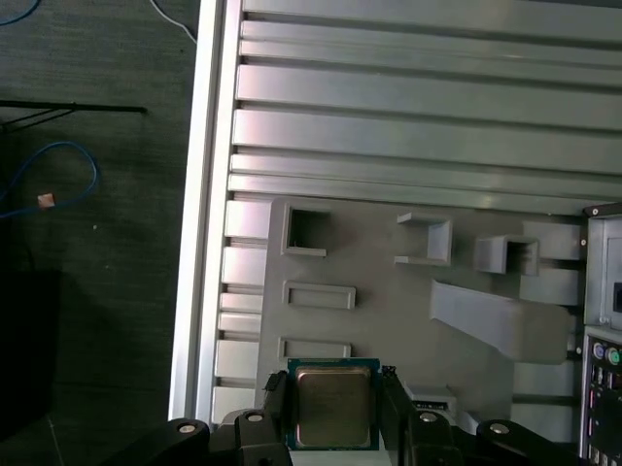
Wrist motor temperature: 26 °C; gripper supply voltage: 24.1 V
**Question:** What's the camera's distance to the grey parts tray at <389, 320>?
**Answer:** Maybe 326 millimeters.

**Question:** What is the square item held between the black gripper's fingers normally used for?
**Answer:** Processing data in a computer

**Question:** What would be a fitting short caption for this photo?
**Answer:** Robot gripper holding a processor above a workbench

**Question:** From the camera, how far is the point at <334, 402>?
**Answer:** 150 millimeters from the camera.

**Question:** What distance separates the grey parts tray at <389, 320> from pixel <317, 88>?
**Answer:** Looks like 211 millimeters.

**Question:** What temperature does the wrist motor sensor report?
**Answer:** The wrist motor temperature is 26 °C.

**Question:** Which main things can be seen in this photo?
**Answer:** Gripper, processor, grey fixture plate, ridged metal surface, dark floor, cables

